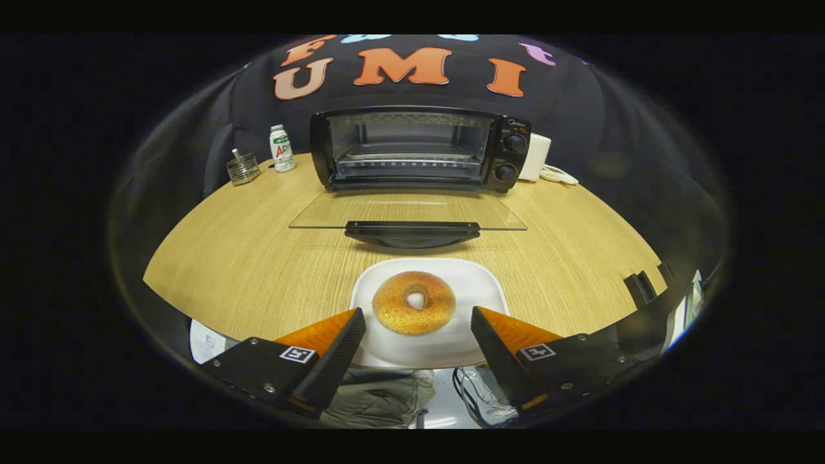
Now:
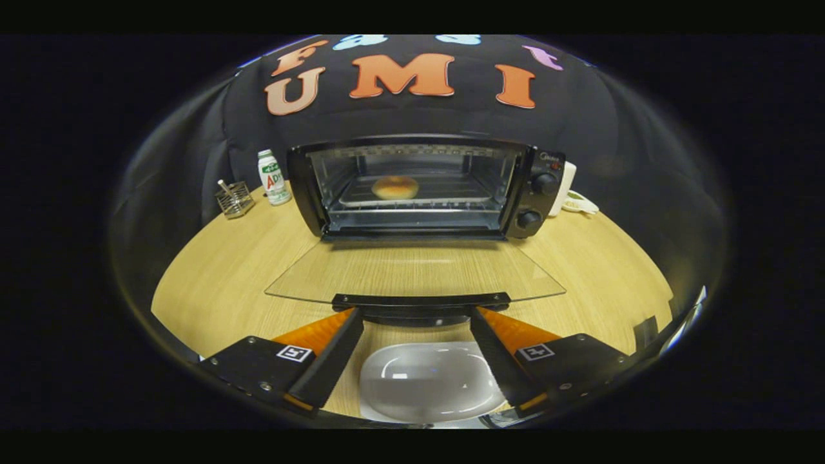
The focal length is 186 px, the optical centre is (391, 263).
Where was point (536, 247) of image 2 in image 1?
[516, 201]
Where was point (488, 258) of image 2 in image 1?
[472, 202]
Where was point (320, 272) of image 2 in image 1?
[324, 210]
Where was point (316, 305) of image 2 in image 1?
[321, 233]
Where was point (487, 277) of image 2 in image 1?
[470, 215]
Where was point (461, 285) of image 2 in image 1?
[447, 218]
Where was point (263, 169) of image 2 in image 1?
[274, 140]
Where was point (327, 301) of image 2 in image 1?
[333, 227]
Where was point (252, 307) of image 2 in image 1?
[260, 241]
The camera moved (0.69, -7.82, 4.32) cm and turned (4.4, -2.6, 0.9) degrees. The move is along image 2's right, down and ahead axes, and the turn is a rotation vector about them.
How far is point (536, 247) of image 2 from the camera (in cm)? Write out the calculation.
Same point in image 1: (516, 201)
Lens distortion: too large to triangulate
Depth ≈ 26.3 cm
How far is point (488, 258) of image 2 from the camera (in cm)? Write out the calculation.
Same point in image 1: (472, 202)
Lens distortion: too large to triangulate
Depth ≈ 25.6 cm
